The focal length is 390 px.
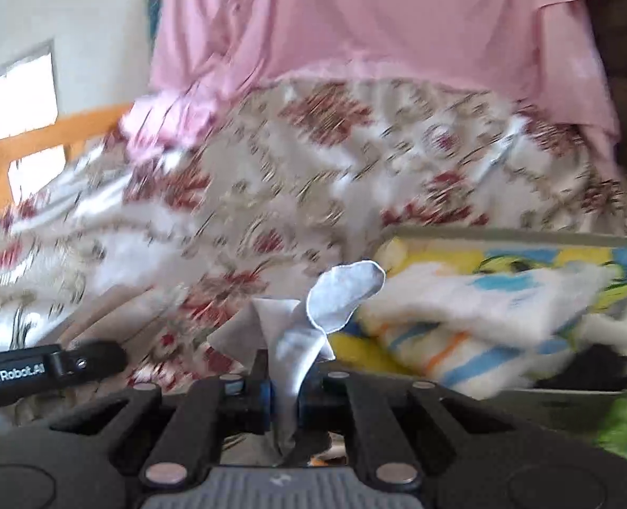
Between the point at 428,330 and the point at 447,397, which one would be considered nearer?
the point at 447,397

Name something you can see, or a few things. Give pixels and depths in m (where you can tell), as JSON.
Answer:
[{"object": "yellow-and-blue printed towel", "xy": [446, 257]}, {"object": "thin pale grey-white cloth", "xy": [304, 336], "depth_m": 0.115}]

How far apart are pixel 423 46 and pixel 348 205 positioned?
0.607 metres

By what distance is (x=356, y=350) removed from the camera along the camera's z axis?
267mm

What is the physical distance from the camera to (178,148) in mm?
649

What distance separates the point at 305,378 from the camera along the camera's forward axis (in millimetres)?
105

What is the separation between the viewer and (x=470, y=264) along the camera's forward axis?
1.334 feet

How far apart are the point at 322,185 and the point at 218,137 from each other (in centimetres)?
22.8

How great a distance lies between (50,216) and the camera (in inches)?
15.89

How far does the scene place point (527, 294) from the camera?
8.72 inches

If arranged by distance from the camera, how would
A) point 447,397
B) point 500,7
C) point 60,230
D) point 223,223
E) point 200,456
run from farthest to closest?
1. point 500,7
2. point 223,223
3. point 60,230
4. point 447,397
5. point 200,456

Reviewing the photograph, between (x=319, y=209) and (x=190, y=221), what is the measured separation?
0.552 feet

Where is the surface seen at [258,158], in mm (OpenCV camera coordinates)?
(-77, -137, 547)

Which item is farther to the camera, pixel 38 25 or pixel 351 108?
pixel 38 25

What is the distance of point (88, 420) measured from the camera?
67 millimetres

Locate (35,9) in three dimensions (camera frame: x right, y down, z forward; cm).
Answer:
(-111.1, -103.1, 106.5)

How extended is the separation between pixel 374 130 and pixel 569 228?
1.049ft

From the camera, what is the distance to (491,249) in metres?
0.415
